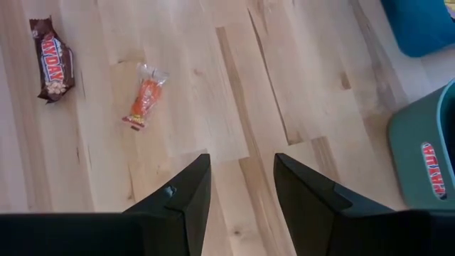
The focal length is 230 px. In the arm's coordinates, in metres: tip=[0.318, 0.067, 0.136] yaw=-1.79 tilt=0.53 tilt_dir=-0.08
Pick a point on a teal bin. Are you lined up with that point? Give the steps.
Teal bin: at (421, 125)
Going straight down, the gripper lands at: (247, 165)
Offset right in the image ≈ 0.146 m
Offset up in the image ≈ 0.033 m
Image right, in the arm's axes = (cos(yaw), sin(yaw)) = (cos(-1.79), sin(-1.79)) = (-0.217, -0.976)
Image up, in the arm's axes = (-sin(yaw), cos(yaw)) = (0.976, -0.217)
Move = offset right × image right + offset up × image up = 0.146 × (-0.217, -0.976) + 0.033 × (0.976, -0.217) = (0.001, -0.150) m
New position = tip + move = (0.318, 0.067) + (0.001, -0.150) = (0.319, -0.083) m
Length of the move = √(0.001² + (-0.150)²) = 0.150 m
Lined up (within 0.02 m)? 0.150 ≥ 0.02, so no
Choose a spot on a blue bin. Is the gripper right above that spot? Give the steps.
Blue bin: at (422, 24)
Going straight down, the gripper lands at: (247, 165)
Offset right in the image ≈ 0.175 m
Offset up in the image ≈ 0.136 m
Image right, in the arm's axes = (cos(yaw), sin(yaw)) = (cos(-1.79), sin(-1.79)) = (-0.217, -0.976)
Image up, in the arm's axes = (-sin(yaw), cos(yaw)) = (0.976, -0.217)
Move = offset right × image right + offset up × image up = 0.175 × (-0.217, -0.976) + 0.136 × (0.976, -0.217) = (0.095, -0.200) m
New position = tip + move = (0.318, 0.067) + (0.095, -0.200) = (0.413, -0.133) m
Length of the move = √(0.095² + (-0.200)²) = 0.221 m
Lined up (within 0.02 m)? 0.221 ≥ 0.02, so no
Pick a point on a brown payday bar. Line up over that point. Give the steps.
Brown payday bar: at (54, 52)
Going straight down, the gripper lands at: (247, 165)
Offset right in the image ≈ -0.206 m
Offset up in the image ≈ 0.119 m
Image right, in the arm's axes = (cos(yaw), sin(yaw)) = (cos(-1.79), sin(-1.79)) = (-0.217, -0.976)
Image up, in the arm's axes = (-sin(yaw), cos(yaw)) = (0.976, -0.217)
Move = offset right × image right + offset up × image up = -0.206 × (-0.217, -0.976) + 0.119 × (0.976, -0.217) = (0.161, 0.175) m
New position = tip + move = (0.318, 0.067) + (0.161, 0.175) = (0.479, 0.242) m
Length of the move = √(0.161² + 0.175²) = 0.238 m
Already lined up (within 0.02 m)? 0.238 ≥ 0.02, so no
